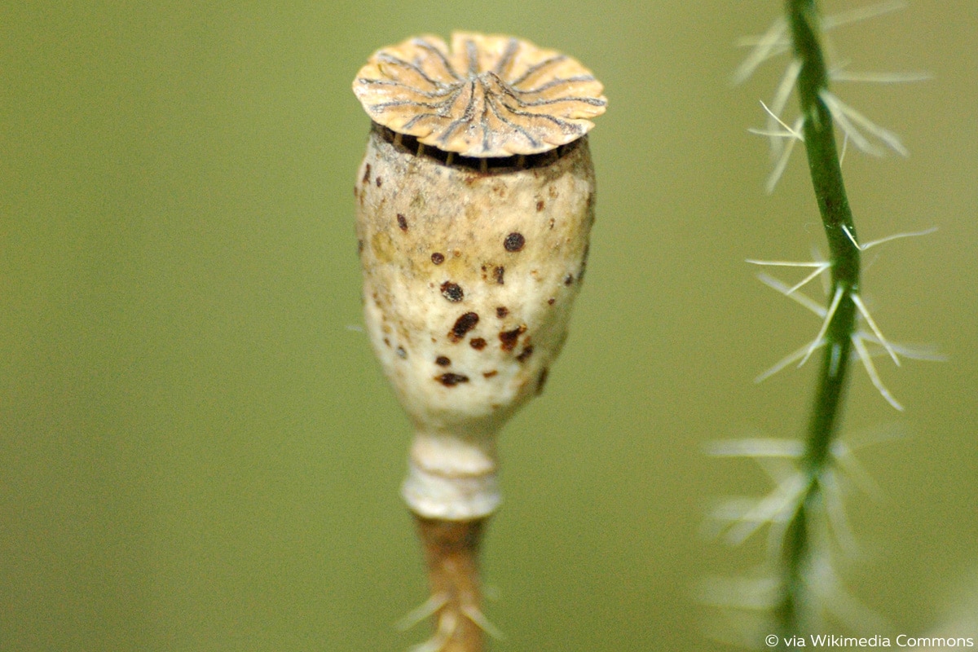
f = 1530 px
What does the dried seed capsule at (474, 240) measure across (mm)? roughly 9 mm
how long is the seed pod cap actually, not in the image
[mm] roughly 10 mm
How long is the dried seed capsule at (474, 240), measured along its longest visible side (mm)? roughly 19 mm
